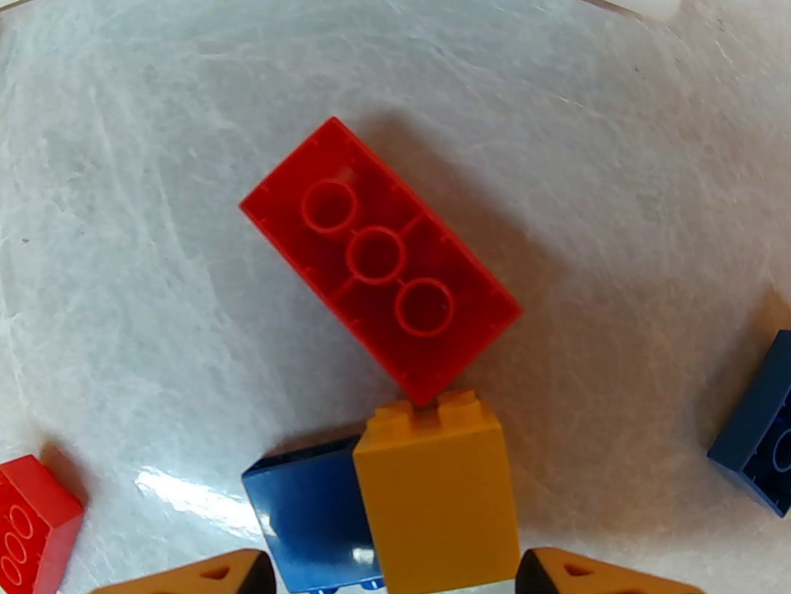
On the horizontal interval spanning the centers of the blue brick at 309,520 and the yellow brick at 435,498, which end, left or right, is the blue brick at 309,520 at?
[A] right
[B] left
[B] left
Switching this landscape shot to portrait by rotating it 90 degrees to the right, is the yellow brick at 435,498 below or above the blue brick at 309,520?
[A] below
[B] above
[A] below
